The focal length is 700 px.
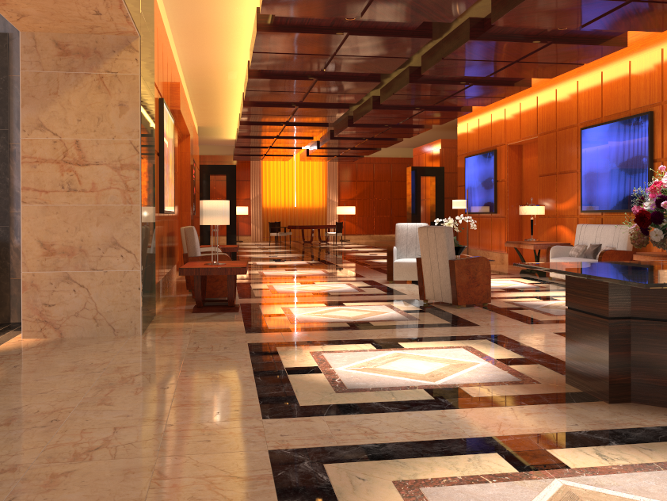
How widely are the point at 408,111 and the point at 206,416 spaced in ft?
38.1

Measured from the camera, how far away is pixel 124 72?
6367 mm

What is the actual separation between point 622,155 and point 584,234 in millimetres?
1443

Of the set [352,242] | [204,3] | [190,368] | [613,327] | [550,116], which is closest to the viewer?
[613,327]

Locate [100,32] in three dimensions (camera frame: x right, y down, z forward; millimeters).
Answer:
(-2093, -1951, 6256)

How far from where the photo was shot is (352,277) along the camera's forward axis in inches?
494

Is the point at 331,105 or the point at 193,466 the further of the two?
the point at 331,105

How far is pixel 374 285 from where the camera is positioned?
11.0 metres

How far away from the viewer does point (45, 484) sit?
291 cm

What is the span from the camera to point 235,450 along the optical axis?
3.30m

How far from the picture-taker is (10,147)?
23.8 ft

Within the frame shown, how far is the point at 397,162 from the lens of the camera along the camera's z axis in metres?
31.6

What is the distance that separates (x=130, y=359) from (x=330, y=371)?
160 cm

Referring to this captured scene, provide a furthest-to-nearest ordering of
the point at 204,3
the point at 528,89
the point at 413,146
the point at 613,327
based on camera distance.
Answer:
the point at 413,146
the point at 528,89
the point at 204,3
the point at 613,327

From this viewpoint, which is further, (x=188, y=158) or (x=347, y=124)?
(x=347, y=124)

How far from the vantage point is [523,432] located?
139 inches

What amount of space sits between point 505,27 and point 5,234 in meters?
6.13

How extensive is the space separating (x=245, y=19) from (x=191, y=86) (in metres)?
5.96

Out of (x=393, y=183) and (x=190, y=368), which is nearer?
(x=190, y=368)

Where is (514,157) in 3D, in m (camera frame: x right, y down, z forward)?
(3.97, -2.04, 15.27)

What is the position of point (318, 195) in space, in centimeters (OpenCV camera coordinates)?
(-68, -245, 3112)

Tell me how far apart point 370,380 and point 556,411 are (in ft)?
4.12

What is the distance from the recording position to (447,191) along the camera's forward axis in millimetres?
22084
